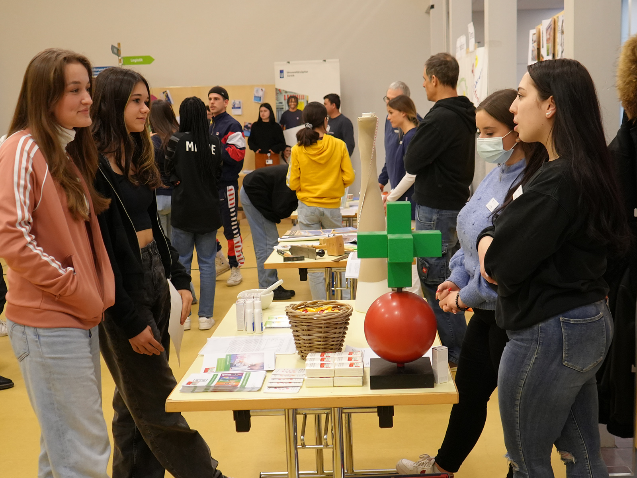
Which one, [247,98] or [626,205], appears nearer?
[626,205]

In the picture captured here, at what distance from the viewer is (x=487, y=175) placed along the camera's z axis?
198 cm

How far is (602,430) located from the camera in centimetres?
254

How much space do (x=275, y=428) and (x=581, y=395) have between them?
169cm

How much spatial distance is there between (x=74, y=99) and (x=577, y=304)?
137 cm

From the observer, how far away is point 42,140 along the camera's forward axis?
1444 millimetres

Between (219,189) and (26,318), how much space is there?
3.71 meters

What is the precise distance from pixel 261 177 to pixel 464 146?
5.86 ft

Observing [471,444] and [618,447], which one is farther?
[618,447]

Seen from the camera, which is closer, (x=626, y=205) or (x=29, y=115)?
(x=29, y=115)

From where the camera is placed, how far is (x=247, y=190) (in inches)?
180

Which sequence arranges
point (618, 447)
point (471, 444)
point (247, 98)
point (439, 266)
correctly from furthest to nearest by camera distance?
point (247, 98), point (439, 266), point (618, 447), point (471, 444)

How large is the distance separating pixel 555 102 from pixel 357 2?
8404mm

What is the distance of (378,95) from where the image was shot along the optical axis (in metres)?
9.34

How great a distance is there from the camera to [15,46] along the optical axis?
9.42 meters

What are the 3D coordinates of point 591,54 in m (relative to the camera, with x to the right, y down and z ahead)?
(1.22, -0.82, 2.57)

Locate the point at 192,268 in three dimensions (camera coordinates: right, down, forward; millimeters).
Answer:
(-1434, 332, 6539)

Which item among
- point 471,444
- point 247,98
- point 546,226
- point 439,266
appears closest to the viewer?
point 546,226

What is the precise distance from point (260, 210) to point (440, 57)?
1901 mm

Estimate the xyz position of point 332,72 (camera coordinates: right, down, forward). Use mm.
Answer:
(218, -2574, 8906)

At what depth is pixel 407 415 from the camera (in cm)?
294

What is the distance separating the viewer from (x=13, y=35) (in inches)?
369

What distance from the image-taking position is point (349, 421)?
208 centimetres
